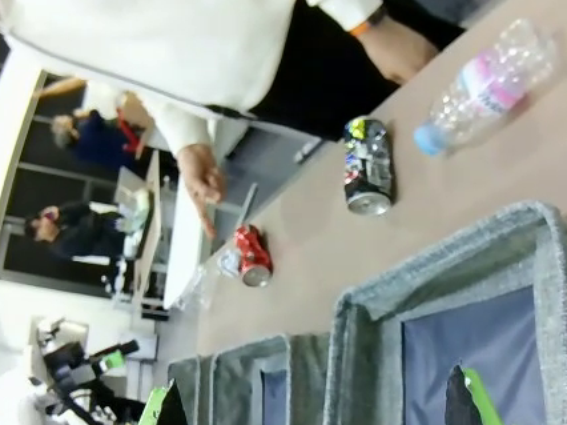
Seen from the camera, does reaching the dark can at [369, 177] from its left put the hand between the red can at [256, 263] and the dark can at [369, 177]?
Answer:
yes
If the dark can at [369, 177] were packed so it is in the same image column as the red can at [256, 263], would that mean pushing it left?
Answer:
yes
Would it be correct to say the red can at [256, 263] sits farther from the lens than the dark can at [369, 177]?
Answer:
yes
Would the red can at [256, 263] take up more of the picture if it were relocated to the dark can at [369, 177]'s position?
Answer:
yes
